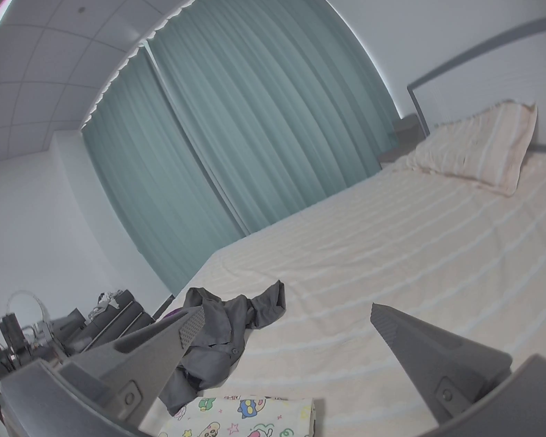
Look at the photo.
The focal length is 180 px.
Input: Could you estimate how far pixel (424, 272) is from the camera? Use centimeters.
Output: Pixel (424, 272) sits about 29.6 cm away.
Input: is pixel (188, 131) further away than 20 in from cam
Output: Yes
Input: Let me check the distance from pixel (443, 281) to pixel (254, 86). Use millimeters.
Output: About 1708 mm apart.
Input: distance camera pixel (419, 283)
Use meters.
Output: I'd say 0.283 m.
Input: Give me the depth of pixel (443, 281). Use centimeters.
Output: Close to 24.6 cm.
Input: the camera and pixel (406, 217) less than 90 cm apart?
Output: Yes
